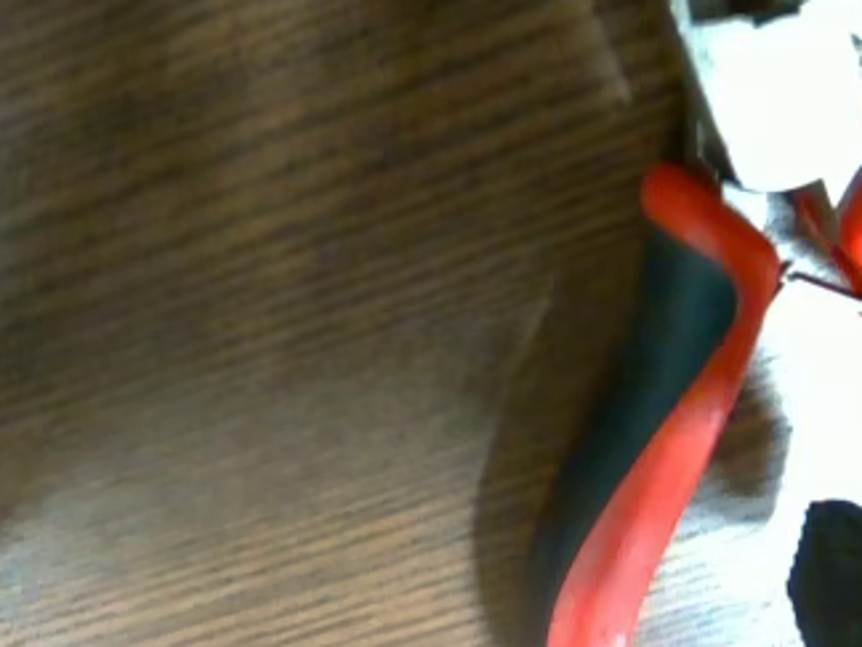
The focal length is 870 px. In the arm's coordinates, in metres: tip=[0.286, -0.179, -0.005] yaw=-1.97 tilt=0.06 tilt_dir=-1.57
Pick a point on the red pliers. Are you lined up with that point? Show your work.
Red pliers: at (794, 137)
Going straight down, the gripper lands at: (371, 509)
Error right in the image: about 0.034 m
Error up in the image: about 0.048 m
Image right, in the arm's axes = (cos(yaw), sin(yaw)) = (cos(-1.97), sin(-1.97)) = (-0.389, -0.921)
Image up, in the arm's axes = (-sin(yaw), cos(yaw)) = (0.921, -0.389)
Move = error right * image right + error up * image up = 0.034 * (-0.389, -0.921) + 0.048 * (0.921, -0.389) = (0.031, -0.050) m
Goal = tip + move = (0.286, -0.179) + (0.031, -0.050) = (0.317, -0.229) m
Distance to move = sqrt(0.031^2 + (-0.050)^2) = 0.059 m
Lined up (within 0.02 m)? 0.059 >= 0.02, so no
